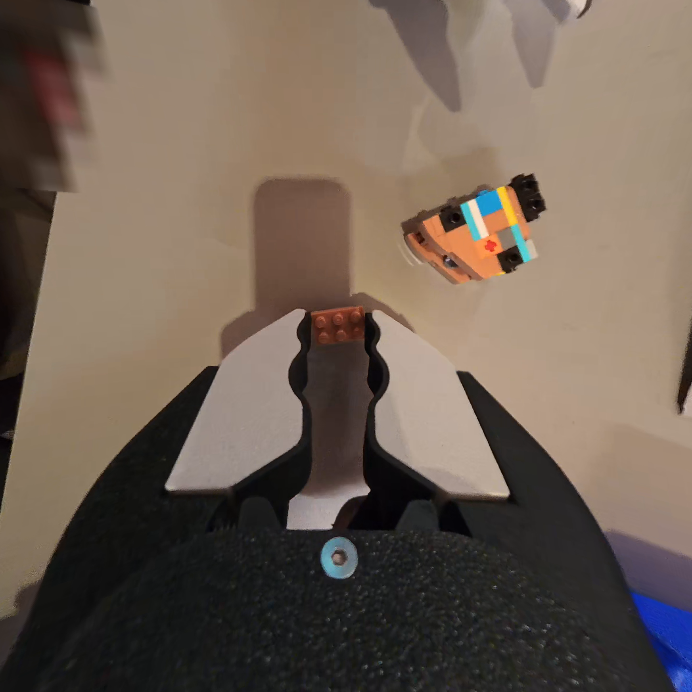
Please compute the straight-line distance between the small brick model at (482, 234) and the spot at pixel (6, 531).
10.9 in or so.
how far away is the small brick model at (482, 234) from the camera in this shot
The camera is 5.1 in from the small brick model at (482, 234).
Looking at this photo, what's the depth of the spot at pixel (6, 531)?
Estimated at 6.6 in.
What's the camera's distance to the spot at pixel (271, 290)?
It's about 6.4 in away.
Is it more than 5 in from the camera to the spot at pixel (568, 201)?
Yes.
